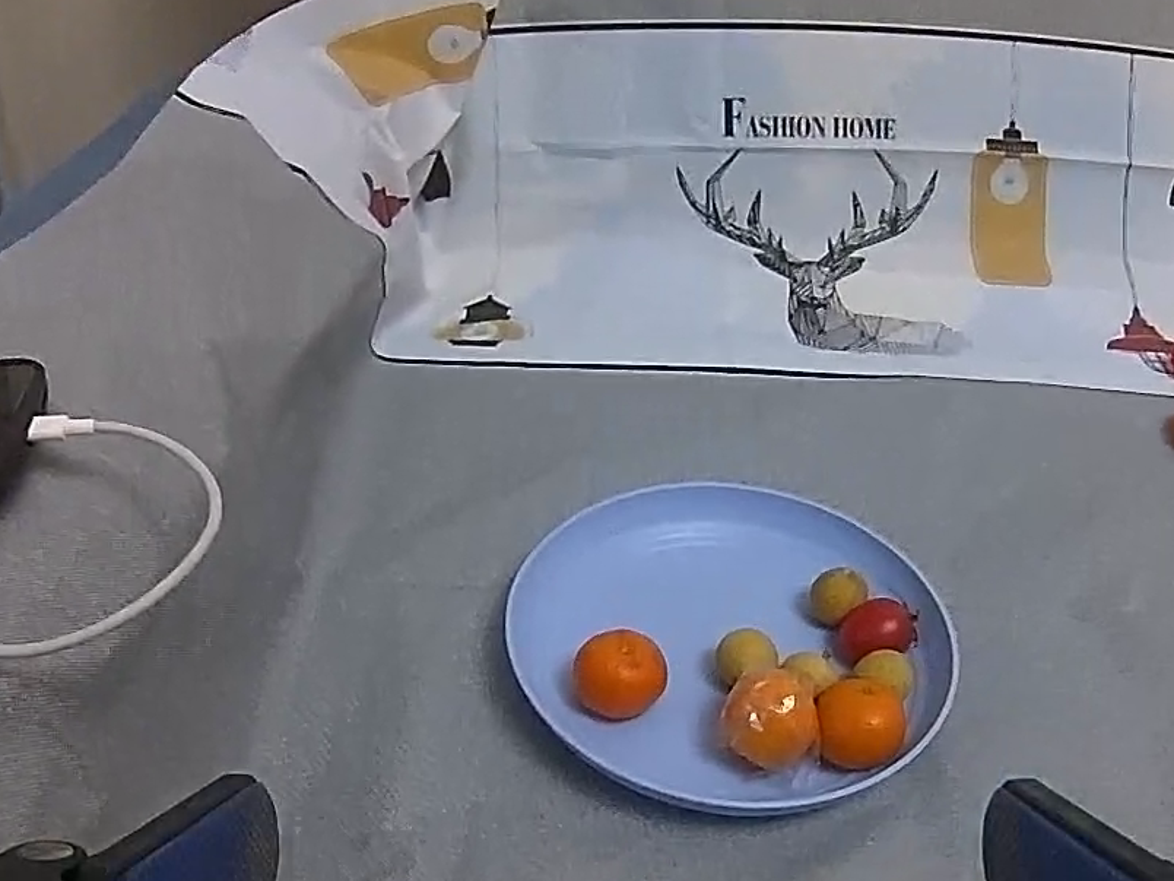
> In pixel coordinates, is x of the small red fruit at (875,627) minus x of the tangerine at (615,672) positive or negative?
Positive
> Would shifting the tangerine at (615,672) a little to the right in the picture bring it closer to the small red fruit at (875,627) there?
Yes
